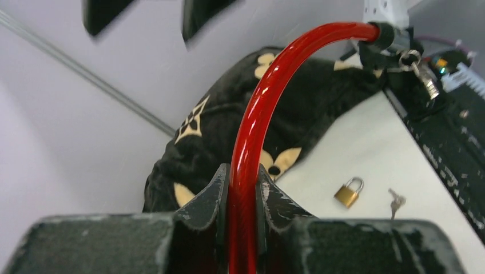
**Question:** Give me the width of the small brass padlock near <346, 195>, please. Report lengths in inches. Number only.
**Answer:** 1.3

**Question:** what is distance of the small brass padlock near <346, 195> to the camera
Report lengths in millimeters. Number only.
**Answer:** 459

